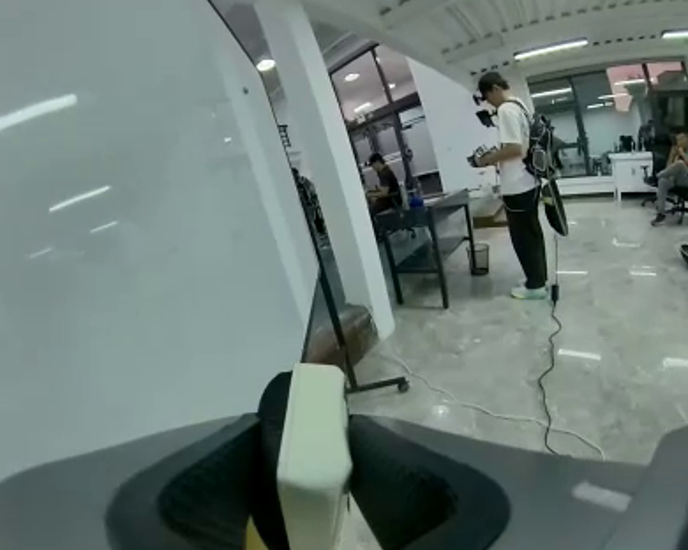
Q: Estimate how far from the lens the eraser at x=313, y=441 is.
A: The eraser at x=313, y=441 sits about 3.2 in away.
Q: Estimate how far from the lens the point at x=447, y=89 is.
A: The point at x=447, y=89 sits about 199.1 in away.
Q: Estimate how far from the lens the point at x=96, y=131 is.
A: The point at x=96, y=131 sits about 5.2 in away.
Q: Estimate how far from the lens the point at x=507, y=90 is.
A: The point at x=507, y=90 sits about 67.2 in away.
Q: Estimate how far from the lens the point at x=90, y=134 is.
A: The point at x=90, y=134 sits about 5.0 in away.
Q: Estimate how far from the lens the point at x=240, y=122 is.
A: The point at x=240, y=122 sits about 20.7 in away.
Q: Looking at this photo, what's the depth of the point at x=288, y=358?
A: Looks like 17.6 in.
